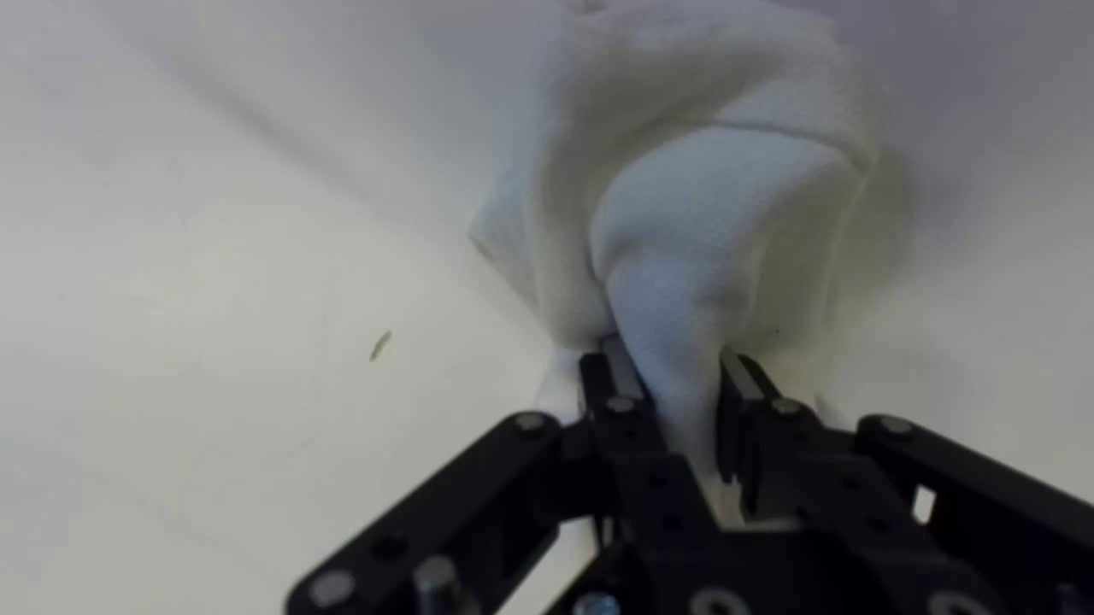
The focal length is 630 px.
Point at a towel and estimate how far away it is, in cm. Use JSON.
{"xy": [659, 220], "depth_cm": 14.5}
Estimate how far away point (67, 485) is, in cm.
23.4
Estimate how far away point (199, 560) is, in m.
0.250
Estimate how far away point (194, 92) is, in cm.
16.2
